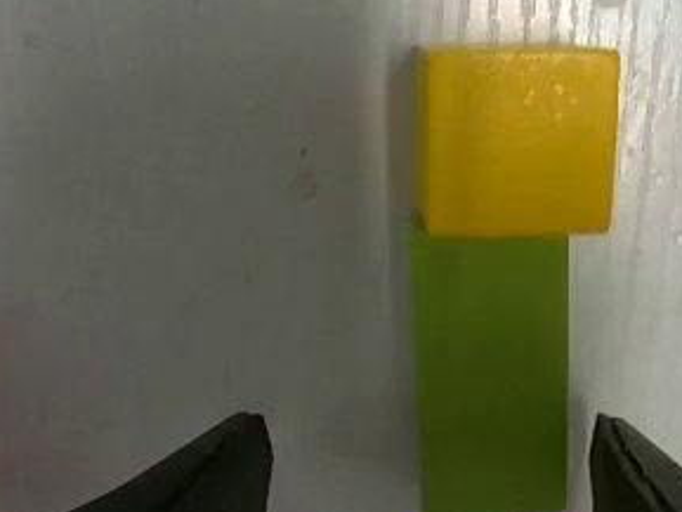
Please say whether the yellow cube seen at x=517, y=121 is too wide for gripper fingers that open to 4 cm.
no
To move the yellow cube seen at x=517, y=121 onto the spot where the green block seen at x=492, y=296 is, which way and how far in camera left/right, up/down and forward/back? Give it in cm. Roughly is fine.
left by 0 cm / down by 2 cm / forward by 2 cm
